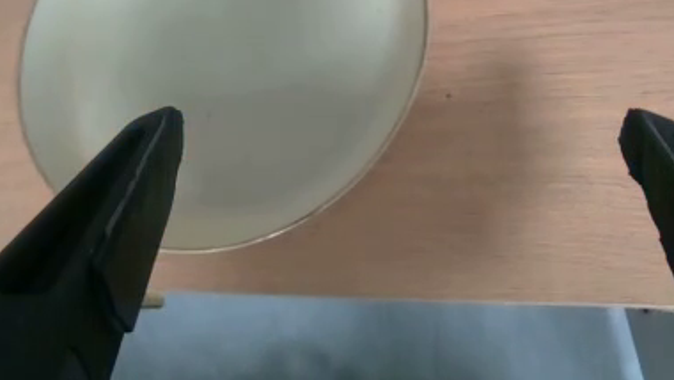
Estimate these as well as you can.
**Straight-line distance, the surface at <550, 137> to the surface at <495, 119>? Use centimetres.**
Roughly 2.0 centimetres in a straight line.

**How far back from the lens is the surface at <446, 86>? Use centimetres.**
I'd estimate 20.9 centimetres.

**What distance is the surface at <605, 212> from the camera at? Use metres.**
That's 0.182 metres.

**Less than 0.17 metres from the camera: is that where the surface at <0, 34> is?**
no

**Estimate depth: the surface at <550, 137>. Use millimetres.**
Close to 194 millimetres.

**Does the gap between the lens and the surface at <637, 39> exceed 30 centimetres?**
no

